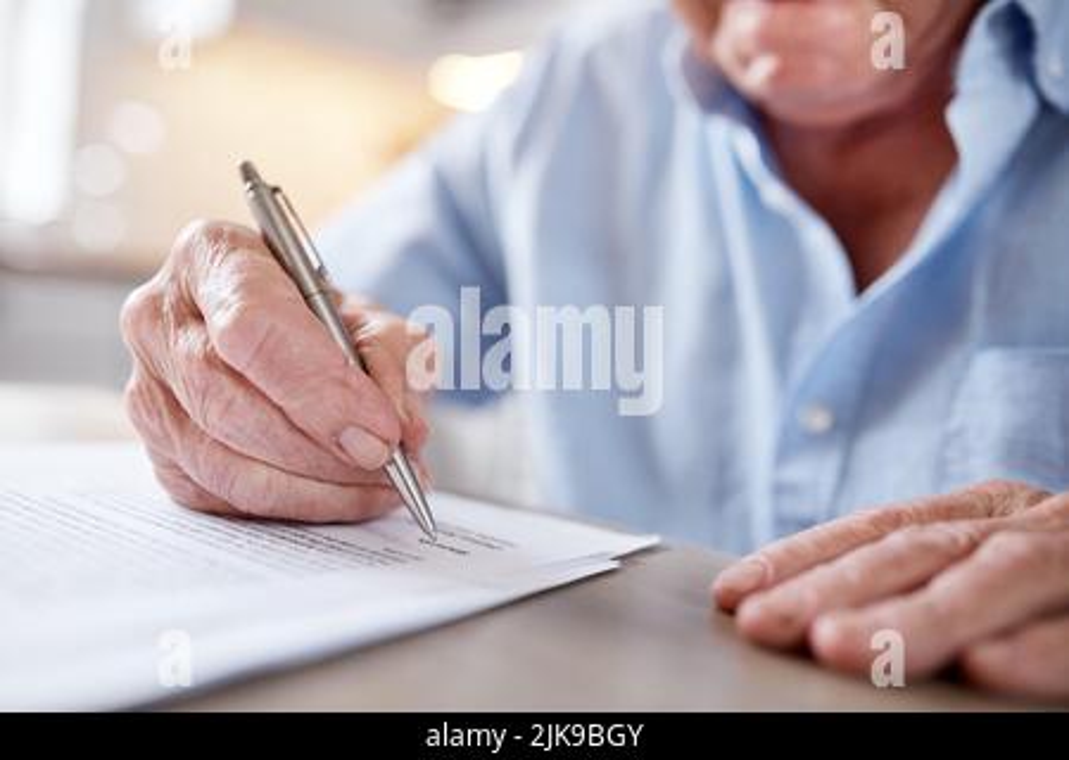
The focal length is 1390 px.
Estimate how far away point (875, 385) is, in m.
0.546
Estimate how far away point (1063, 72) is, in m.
0.517
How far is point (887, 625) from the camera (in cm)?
31.5
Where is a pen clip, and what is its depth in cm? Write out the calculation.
Pixel: (300, 231)
Opposite edges: (276, 186), (324, 281)
Size in the image = sqrt((324 - 276)**2 + (281 - 186)**2) = 106 px
Physical size ~ 3.4 cm
Depth = focal length * physical size / size in the image = 1390 * 3.4 / 106 = 44.6 cm
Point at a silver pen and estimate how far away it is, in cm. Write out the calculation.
Pixel: (321, 305)
Opposite edges: (245, 162), (435, 533)
Size in the image = sqrt((435 - 245)**2 + (533 - 162)**2) = 417 px
Physical size ~ 13.0 cm
Depth = focal length * physical size / size in the image = 1390 * 13.0 / 417 = 43.3 cm
